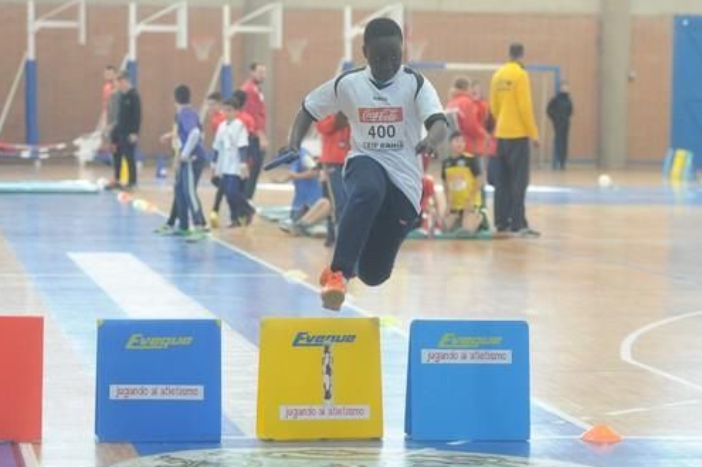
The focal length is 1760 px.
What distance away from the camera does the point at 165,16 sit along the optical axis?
41968mm

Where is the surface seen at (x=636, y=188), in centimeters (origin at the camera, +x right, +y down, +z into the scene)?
(575, -92, 3563)

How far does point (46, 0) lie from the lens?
41591 millimetres

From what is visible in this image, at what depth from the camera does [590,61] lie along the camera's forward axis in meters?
44.6

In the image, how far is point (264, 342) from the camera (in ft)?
29.9

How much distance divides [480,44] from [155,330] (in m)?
35.5

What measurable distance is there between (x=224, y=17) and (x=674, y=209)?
11994 mm

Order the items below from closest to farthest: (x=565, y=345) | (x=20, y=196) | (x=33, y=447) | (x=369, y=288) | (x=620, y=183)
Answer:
(x=33, y=447)
(x=565, y=345)
(x=369, y=288)
(x=20, y=196)
(x=620, y=183)

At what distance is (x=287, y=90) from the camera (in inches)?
1698

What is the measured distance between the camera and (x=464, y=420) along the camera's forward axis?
921 cm

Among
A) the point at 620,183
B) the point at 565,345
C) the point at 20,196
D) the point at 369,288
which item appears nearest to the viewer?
the point at 565,345

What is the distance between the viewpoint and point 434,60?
43.6 m

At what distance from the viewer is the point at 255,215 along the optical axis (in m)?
25.5

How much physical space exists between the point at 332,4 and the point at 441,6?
2791mm

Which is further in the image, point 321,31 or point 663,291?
point 321,31

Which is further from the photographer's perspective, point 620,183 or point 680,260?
point 620,183

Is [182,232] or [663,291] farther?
[182,232]

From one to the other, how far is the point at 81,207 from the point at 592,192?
36.4ft

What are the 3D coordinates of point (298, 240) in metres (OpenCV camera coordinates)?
(-0.65, 0.09, 21.73)

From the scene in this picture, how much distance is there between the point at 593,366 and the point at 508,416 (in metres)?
2.84

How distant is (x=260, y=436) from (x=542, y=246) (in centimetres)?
1267

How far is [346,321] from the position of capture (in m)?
9.26

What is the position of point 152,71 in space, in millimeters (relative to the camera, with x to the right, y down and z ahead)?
(-4764, -3879, 42218)
